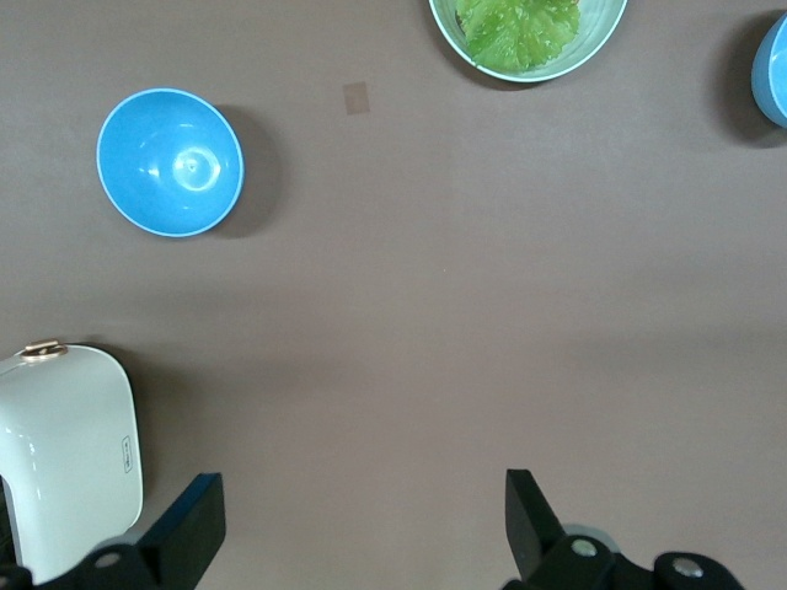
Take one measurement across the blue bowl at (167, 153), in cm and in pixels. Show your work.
Real size ≈ 13.6 cm
Edge pixels: (170, 89), (170, 236)
Apparent size = 236 - 89 = 147 px
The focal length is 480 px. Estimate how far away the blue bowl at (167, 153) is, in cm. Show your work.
Depth = focal length · real size / apparent size = 480 · 13.6 / 147 = 44.4 cm
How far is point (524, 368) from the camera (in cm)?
55.3
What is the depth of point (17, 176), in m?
0.49
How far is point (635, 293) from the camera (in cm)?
53.9
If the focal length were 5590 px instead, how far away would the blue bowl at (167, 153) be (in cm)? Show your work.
Depth = focal length · real size / apparent size = 5590 · 13.6 / 147 = 517.2 cm
